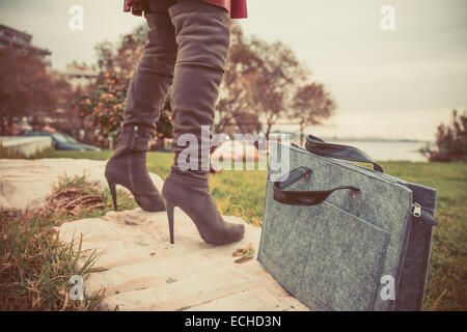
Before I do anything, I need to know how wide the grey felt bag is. 33.9 centimetres.
